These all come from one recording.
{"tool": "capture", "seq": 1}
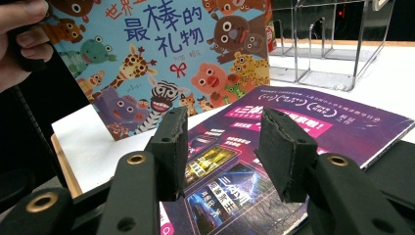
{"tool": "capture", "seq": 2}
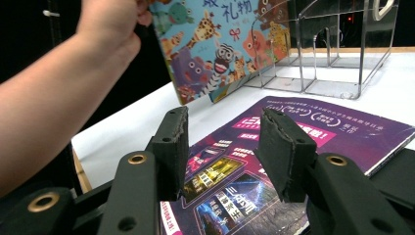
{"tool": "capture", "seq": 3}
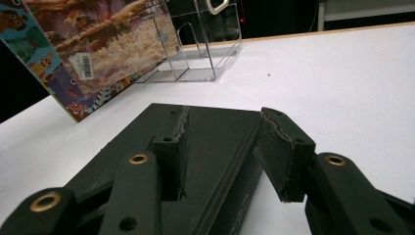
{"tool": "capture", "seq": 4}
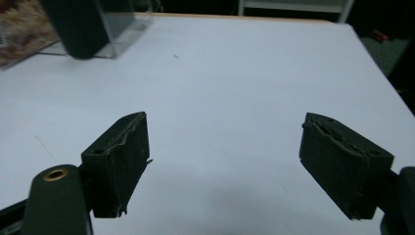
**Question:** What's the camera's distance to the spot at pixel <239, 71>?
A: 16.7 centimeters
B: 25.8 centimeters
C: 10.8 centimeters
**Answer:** B: 25.8 centimeters

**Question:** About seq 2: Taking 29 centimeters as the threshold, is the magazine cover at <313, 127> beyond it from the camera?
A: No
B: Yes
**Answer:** A: No

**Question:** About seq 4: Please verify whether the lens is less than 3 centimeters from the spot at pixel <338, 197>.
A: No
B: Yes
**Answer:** A: No

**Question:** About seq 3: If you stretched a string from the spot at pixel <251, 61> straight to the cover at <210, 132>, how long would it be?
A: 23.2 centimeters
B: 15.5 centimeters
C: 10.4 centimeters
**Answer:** A: 23.2 centimeters

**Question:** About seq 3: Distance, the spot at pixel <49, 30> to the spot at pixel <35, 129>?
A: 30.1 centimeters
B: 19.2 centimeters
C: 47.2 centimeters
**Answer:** B: 19.2 centimeters

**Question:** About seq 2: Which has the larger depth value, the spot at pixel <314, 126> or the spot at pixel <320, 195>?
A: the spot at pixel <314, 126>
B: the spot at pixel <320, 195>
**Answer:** A: the spot at pixel <314, 126>

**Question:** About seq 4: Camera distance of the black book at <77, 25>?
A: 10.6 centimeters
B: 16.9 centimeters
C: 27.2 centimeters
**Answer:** C: 27.2 centimeters

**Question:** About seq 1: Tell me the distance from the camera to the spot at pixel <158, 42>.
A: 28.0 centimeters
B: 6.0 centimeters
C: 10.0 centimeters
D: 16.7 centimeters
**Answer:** A: 28.0 centimeters

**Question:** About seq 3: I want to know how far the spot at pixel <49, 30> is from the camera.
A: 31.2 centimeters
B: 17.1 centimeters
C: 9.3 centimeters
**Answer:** A: 31.2 centimeters

